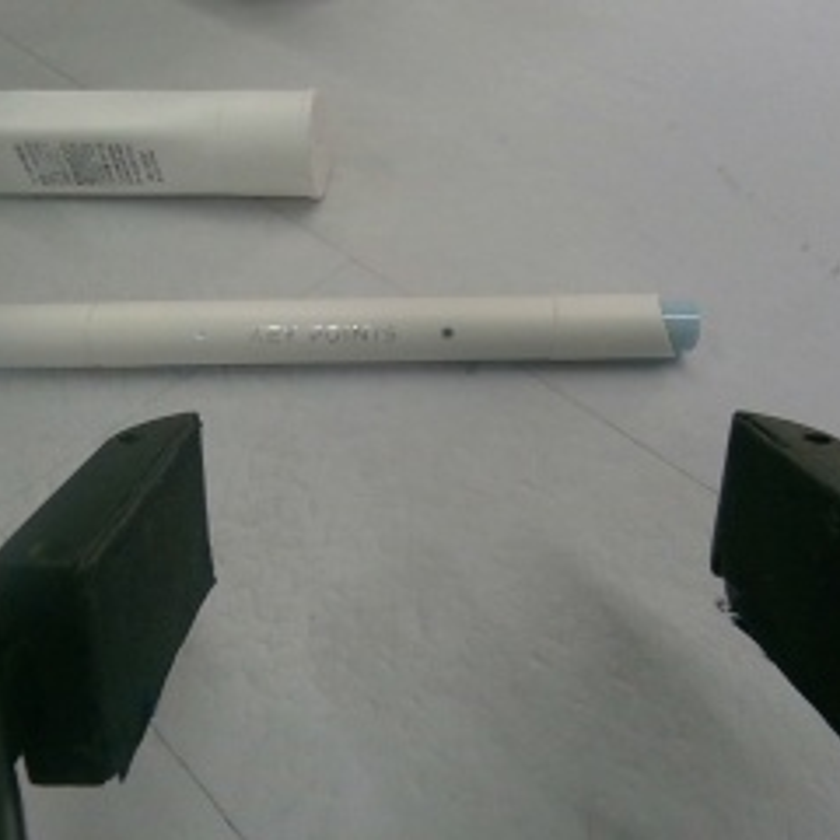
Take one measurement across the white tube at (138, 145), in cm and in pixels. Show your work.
Real size ≈ 2.3 cm
Opposite edges: (138, 92), (138, 194)
Size in pixels = 194 − 92 = 102 px
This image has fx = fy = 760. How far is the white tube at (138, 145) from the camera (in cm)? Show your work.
Distance = focal length × real size ÷ size in pixels = 760 × 2.3 ÷ 102 = 17.1 cm
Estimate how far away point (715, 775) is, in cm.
10.8
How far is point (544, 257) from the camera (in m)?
0.175
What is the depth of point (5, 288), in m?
0.172
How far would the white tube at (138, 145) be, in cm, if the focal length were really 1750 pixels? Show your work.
Distance = focal length × real size ÷ size in pixels = 1750 × 2.3 ÷ 102 = 39.5 cm
